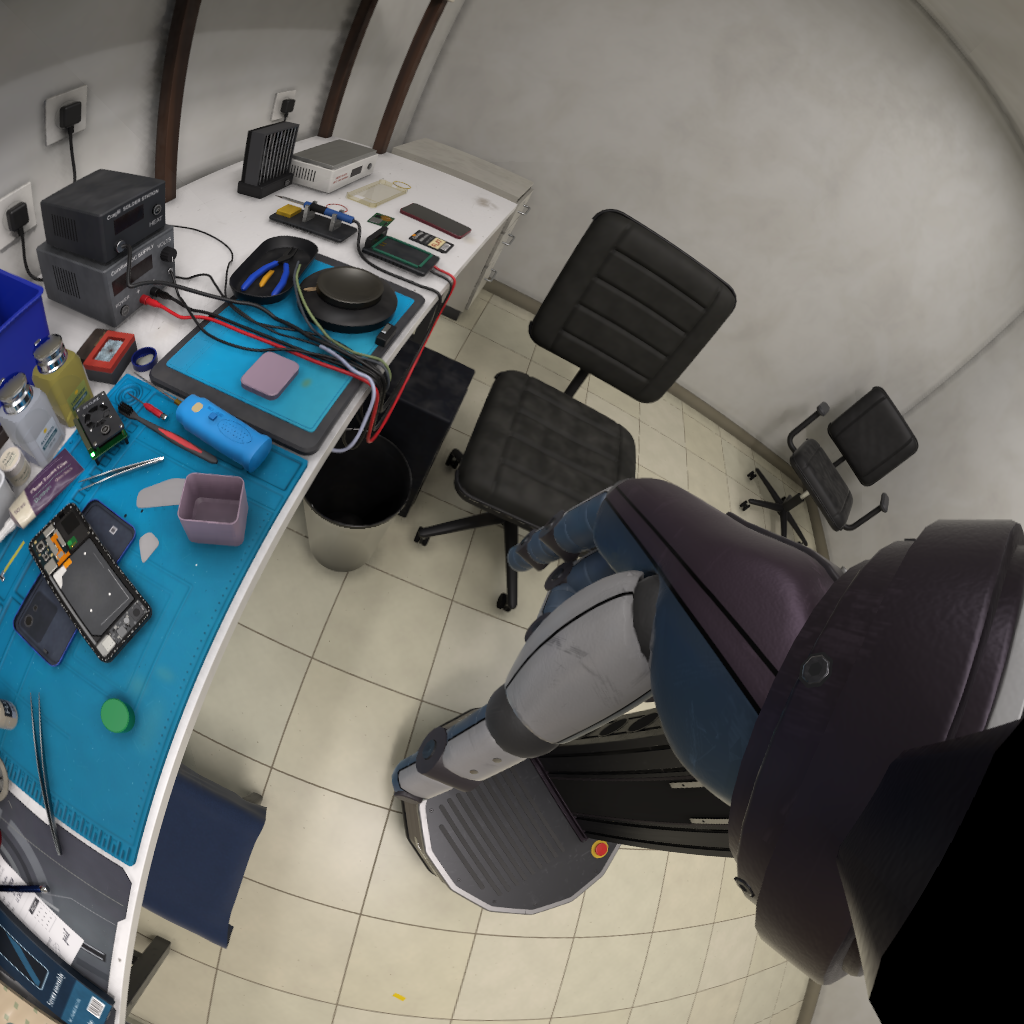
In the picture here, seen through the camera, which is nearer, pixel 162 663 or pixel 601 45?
pixel 162 663

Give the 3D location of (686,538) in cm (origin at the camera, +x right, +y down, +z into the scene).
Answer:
(3.1, 0.5, 7.6)

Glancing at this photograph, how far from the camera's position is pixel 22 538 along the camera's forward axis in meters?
0.26

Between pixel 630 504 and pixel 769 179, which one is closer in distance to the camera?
pixel 630 504

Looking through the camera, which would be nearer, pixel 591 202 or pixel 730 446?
pixel 591 202

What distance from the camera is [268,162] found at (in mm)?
630

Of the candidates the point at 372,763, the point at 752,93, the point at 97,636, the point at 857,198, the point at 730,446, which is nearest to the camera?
the point at 97,636

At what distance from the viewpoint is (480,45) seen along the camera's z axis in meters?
1.12

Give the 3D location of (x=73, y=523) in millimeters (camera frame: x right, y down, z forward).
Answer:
(-428, 11, 285)

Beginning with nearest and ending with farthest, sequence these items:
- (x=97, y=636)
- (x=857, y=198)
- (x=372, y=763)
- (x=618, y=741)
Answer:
(x=97, y=636) < (x=618, y=741) < (x=372, y=763) < (x=857, y=198)

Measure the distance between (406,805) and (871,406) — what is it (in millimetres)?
2629

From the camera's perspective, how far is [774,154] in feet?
4.01

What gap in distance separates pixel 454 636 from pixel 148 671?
960mm

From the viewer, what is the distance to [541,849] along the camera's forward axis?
2.534 ft

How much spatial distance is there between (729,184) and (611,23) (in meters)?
0.87

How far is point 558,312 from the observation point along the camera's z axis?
1.03 meters

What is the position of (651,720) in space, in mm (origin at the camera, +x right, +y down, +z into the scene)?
(224, 335, 640)

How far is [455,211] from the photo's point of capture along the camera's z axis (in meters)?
0.91

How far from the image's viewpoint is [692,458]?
215.6 cm

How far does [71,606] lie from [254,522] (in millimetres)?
212

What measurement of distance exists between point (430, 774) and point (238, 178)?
3.827 feet

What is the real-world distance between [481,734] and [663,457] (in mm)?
2105

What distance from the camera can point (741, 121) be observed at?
3.804ft
